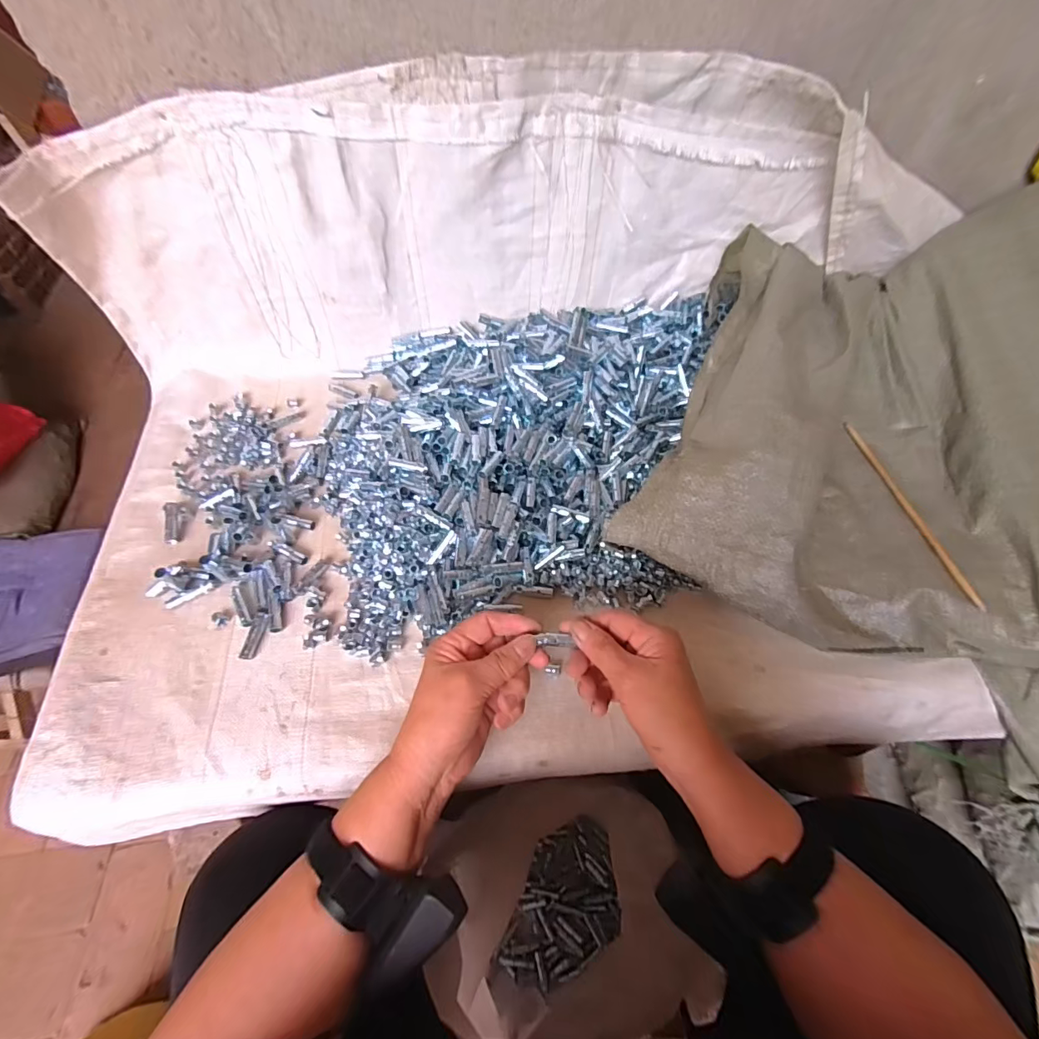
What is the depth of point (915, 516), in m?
0.452
